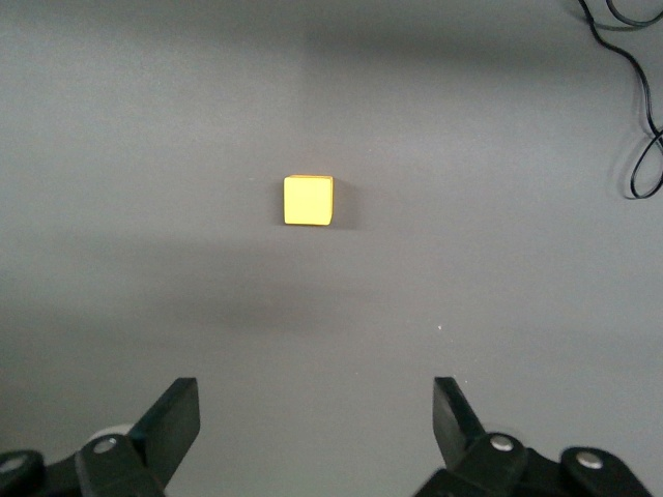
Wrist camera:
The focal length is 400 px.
Width across the block seen at (307, 194), please. 5.1 cm.
please estimate depth for the block seen at (307, 194) 43.1 cm.
